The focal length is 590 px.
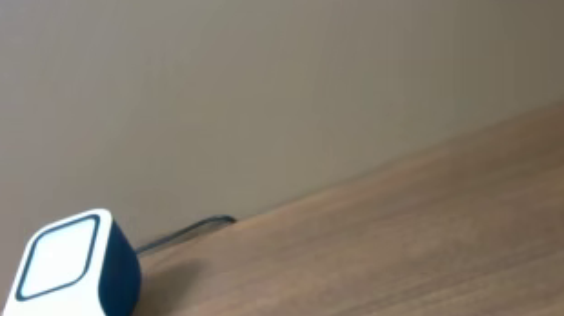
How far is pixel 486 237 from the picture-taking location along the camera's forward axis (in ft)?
1.409

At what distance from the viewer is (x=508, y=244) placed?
0.411m

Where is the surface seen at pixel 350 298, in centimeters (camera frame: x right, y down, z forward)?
(5.2, 10.5, 43.4)

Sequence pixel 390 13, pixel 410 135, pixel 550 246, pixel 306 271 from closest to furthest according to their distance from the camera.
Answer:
pixel 550 246
pixel 306 271
pixel 390 13
pixel 410 135

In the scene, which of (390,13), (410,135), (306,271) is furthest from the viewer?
(410,135)

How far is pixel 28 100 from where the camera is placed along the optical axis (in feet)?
1.989

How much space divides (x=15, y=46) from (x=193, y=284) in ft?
0.898

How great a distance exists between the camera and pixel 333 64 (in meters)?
0.584

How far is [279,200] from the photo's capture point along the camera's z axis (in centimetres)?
64.1

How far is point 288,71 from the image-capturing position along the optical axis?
588 mm

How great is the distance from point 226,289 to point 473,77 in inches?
12.58

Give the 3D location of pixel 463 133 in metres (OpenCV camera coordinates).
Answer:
(0.192, -0.026, 0.609)

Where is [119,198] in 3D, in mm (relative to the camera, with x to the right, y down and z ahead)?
(-166, 44, 645)

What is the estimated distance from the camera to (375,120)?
60.5 centimetres

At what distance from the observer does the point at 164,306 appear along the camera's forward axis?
0.540 m

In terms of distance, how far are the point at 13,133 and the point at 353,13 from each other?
1.152 ft

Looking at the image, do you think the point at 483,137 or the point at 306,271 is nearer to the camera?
the point at 306,271

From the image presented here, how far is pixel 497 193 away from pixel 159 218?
0.357m

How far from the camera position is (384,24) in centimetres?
56.8

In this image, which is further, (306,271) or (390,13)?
(390,13)

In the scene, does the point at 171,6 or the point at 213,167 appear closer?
the point at 171,6

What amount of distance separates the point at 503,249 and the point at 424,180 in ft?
0.515

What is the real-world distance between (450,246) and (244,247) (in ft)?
0.716
